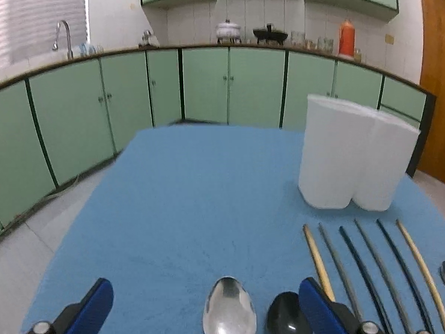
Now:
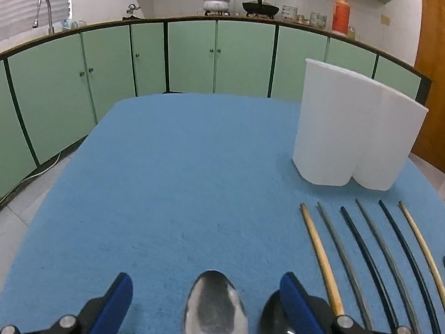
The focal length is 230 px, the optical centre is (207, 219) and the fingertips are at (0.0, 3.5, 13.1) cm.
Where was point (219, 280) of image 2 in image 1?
[233, 285]
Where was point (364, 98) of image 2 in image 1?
[359, 129]
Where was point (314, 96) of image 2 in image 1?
[314, 130]
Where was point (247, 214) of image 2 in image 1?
[257, 233]
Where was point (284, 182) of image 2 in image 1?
[290, 206]
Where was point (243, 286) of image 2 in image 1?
[252, 291]
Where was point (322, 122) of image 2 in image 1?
[321, 153]
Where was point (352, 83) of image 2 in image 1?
[348, 117]
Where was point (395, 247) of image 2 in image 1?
[390, 260]
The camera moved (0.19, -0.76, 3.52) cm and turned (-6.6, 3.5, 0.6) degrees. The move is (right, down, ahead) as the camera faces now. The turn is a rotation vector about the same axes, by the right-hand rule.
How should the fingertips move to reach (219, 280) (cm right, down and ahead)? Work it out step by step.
Match in image 1: (233, 285)
Lens distortion: small
Corrected for the turn = (233, 285) rotated by (6.6, -3.5, -0.6) degrees = (219, 257)
Shift in y = 257 − 280 = -23 px
Pixels from centre = 257 − 219 = 38 px
Depth = (focal length × move down − pixels from centre × move ahead) ÷ shift = (230 × (-0.76) − 38 × 3.52) ÷ (-23) = (-174.8 − 133.76) ÷ (-23) = -308.56 ÷ (-23) = 13.4 cm
Right of the camera ≈ 0.8 cm
Down from the camera ≈ 3.7 cm
Offset = (right, down, depth) − fingertips = (0.8, 3.7, 13.4) − (0.0, 3.5, 13.1) = (0.8, 0.2, 0.3) cm
Between the fingers? yes
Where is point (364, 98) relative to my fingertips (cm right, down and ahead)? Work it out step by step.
Match in image 1: (359, 129)
Lens distortion: too large to triangulate
Depth ≈ 14.7 cm
Right of the camera ≈ 14.1 cm
Down from the camera ≈ -10.8 cm
Offset = (right, down, depth) − fingertips = (14.1, -10.8, 14.7) − (0.0, 3.5, 13.1) = (14.1, -14.3, 1.6) cm
Between the fingers? no
